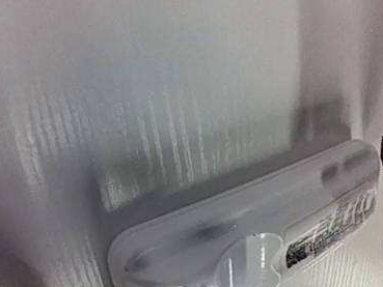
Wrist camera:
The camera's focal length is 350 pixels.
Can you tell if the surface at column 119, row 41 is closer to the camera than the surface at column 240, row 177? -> Yes.
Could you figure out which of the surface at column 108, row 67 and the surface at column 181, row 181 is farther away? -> The surface at column 181, row 181.
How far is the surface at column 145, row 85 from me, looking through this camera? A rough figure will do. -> Roughly 10 cm.
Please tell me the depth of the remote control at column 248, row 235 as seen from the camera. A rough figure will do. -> Roughly 11 cm.
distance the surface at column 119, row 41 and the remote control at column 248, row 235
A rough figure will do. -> Roughly 7 cm.
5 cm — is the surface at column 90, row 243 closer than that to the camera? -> No.
